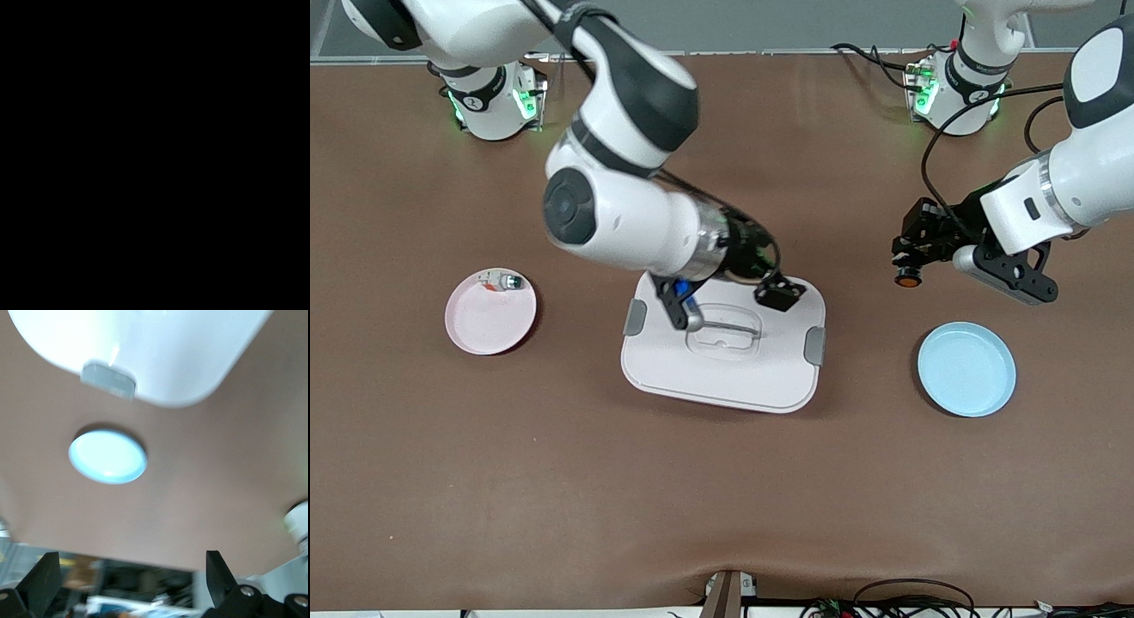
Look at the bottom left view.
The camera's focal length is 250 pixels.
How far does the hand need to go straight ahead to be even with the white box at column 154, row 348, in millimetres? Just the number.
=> 121
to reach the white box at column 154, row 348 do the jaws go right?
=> yes
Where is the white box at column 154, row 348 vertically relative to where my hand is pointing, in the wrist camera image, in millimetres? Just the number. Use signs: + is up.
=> 171
